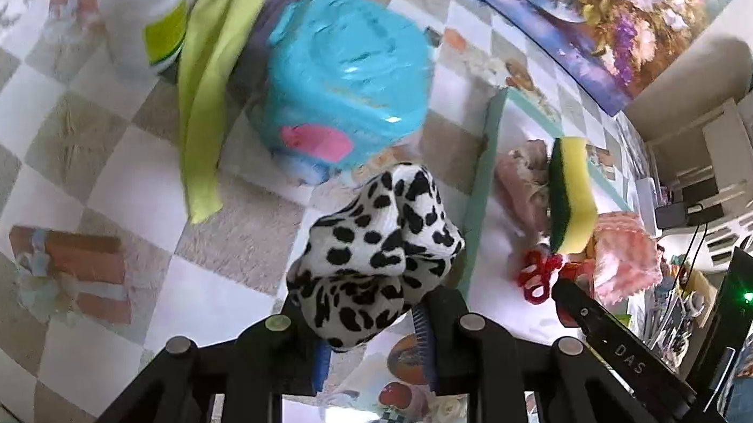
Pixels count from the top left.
If the turquoise plastic toy and the black-and-white spotted fabric scrunchie were lined up directly in front of the lens without changing how far each is from it, which would be at least partly hidden, the black-and-white spotted fabric scrunchie or the turquoise plastic toy?

The turquoise plastic toy

Sweeping a ruler's edge bottom-to-top across the picture, which object does it meet first, the black-and-white spotted fabric scrunchie or the turquoise plastic toy?

The black-and-white spotted fabric scrunchie

Reading the picture as a north-up map, is the turquoise plastic toy further south than the black-and-white spotted fabric scrunchie?

No

